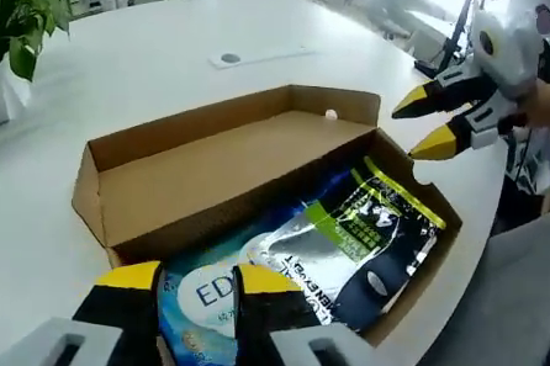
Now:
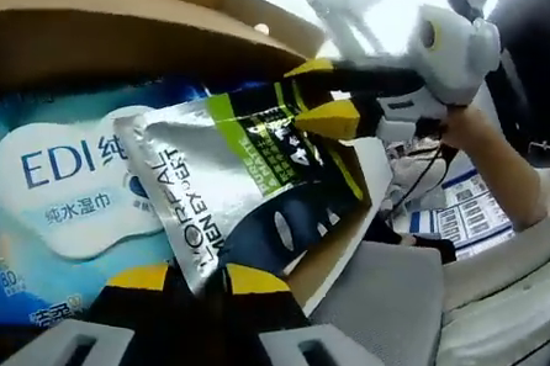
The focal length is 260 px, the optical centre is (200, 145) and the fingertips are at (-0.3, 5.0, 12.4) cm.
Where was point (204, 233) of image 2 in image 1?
[319, 302]
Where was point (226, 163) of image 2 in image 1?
[327, 252]
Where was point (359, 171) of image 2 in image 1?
[442, 201]
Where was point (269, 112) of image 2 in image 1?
[353, 196]
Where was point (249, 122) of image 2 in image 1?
[339, 212]
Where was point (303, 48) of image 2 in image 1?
[368, 119]
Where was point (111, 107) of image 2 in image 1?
[244, 241]
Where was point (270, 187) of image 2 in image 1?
[362, 256]
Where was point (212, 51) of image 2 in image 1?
[297, 177]
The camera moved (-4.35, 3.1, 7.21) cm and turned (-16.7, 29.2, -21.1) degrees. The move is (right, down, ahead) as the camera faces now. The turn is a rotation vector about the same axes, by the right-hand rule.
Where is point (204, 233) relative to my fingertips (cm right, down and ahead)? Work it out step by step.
Match in image 1: (319, 302)
Lens distortion: too large to triangulate
Estimated depth ≈ 12.7 cm
Right of the camera ≈ 0.2 cm
Down from the camera ≈ 4.5 cm
From the fingertips = (right, down, depth) − fingertips = (0.2, 4.5, 12.7) − (-0.3, 5.0, 12.4) = (0.5, -0.5, 0.3) cm
Between the fingers? yes
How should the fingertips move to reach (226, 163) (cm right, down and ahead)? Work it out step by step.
Match in image 1: (327, 252)
Lens distortion: too large to triangulate
Estimated depth ≈ 15.4 cm
Right of the camera = (x − centre x) × depth ÷ focal length = (226 − 200) × 15.4 ÷ 260 = 1.5 cm
Down from the camera = (y − centre y) × depth ÷ focal length = (163 − 145) × 15.4 ÷ 260 = 1.1 cm
From the fingertips = (right, down, depth) − fingertips = (1.5, 1.1, 15.4) − (-0.3, 5.0, 12.4) = (1.8, -3.9, 3.0) cm
Between the fingers? no
